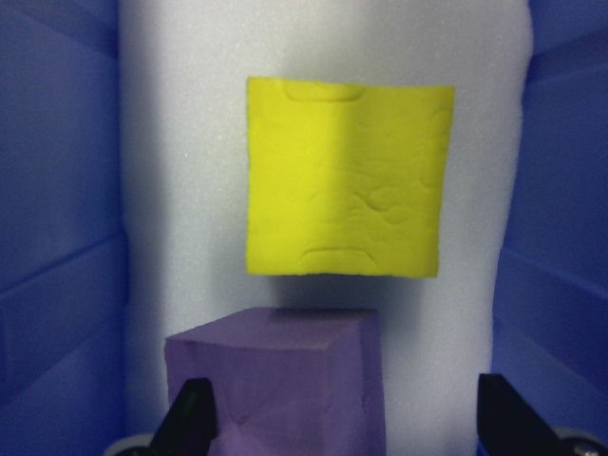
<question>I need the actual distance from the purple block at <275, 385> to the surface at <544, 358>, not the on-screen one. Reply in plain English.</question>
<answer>A string stretched from the purple block at <275, 385> to the surface at <544, 358> would measure 105 millimetres.</answer>
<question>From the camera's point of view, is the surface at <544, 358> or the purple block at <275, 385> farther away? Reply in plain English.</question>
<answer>Comparing the surface at <544, 358> and the purple block at <275, 385>, the more distant object is the surface at <544, 358>.</answer>
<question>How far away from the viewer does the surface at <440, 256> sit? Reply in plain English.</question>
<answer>The picture puts the surface at <440, 256> at a depth of 196 millimetres.</answer>
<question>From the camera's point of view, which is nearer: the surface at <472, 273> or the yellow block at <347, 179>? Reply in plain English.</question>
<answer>Of the surface at <472, 273> and the yellow block at <347, 179>, nearest the camera position is the yellow block at <347, 179>.</answer>
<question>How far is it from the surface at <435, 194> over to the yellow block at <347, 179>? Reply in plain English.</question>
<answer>From the surface at <435, 194> to the yellow block at <347, 179> it is 27 millimetres.</answer>
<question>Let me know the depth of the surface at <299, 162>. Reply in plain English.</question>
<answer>The picture puts the surface at <299, 162> at a depth of 128 millimetres.</answer>
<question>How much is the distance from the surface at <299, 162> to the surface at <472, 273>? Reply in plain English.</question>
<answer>Going straight from the surface at <299, 162> to the surface at <472, 273> covers 111 millimetres.</answer>
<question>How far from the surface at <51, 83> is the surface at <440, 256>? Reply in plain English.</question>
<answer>The direct distance between the surface at <440, 256> and the surface at <51, 83> works out to 161 millimetres.</answer>
